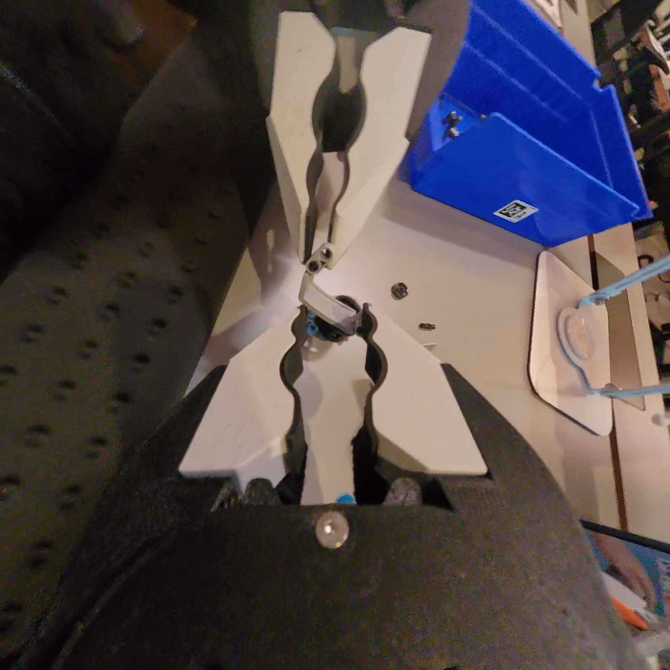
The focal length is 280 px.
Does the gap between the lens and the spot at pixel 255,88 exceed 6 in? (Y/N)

Y

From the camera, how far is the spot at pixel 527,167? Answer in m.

~0.270 m

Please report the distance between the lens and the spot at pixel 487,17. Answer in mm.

~316 mm

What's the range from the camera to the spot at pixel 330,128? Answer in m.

~0.157 m

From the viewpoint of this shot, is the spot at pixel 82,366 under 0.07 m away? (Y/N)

N

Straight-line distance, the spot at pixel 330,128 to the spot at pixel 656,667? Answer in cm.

~32.3 cm

